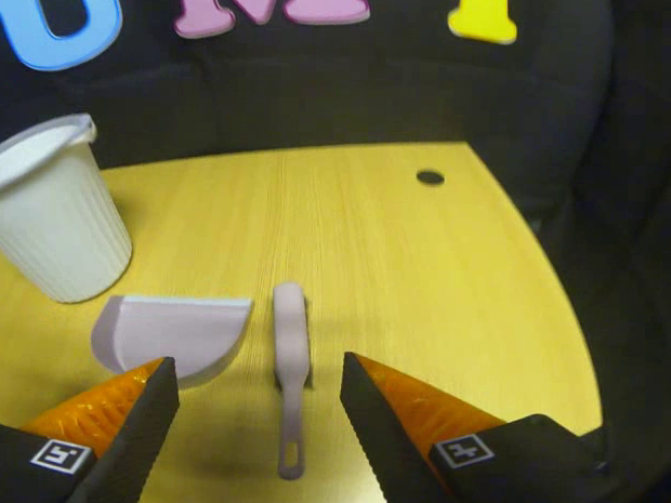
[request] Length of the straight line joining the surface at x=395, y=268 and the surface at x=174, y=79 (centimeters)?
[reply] 44.5 centimetres
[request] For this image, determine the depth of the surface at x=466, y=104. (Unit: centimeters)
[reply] 49.0 centimetres
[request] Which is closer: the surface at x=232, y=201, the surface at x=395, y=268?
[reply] the surface at x=395, y=268
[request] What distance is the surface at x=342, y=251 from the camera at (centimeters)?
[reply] 44.6 centimetres
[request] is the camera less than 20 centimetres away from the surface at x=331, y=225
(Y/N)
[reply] N
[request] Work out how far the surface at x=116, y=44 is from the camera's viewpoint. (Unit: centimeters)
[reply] 35.3 centimetres
